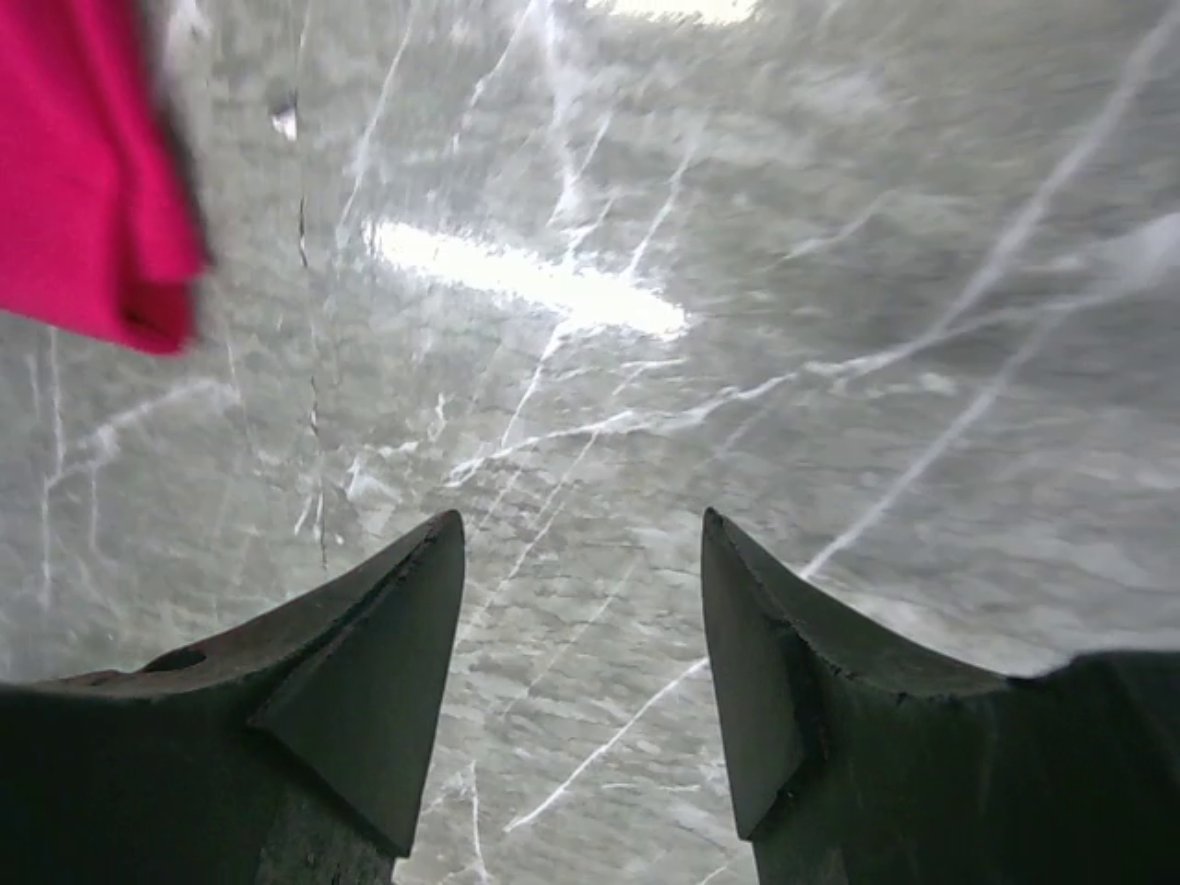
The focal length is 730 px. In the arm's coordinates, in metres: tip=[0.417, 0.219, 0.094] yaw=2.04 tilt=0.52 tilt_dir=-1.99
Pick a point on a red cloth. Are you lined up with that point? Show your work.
Red cloth: pixel (100, 238)
Where the gripper would land: (679, 386)
Error right in the picture ≈ -0.205 m
Error up in the picture ≈ 0.032 m
Picture right, in the arm's axes = (cos(yaw), sin(yaw)) = (cos(2.04), sin(2.04)) = (-0.452, 0.892)
Picture up, in the arm's axes = (-sin(yaw), cos(yaw)) = (-0.892, -0.452)
Move = error right × picture right + error up × picture up = -0.205 × (-0.452, 0.892) + 0.032 × (-0.892, -0.452) = (0.064, -0.197) m
Target = tip + move = (0.417, 0.219) + (0.064, -0.197) = (0.481, 0.022) m
Length of the move = √(0.064² + (-0.197)²) = 0.207 m
Lined up (within 0.02 m)? 0.207 ≥ 0.02, so no
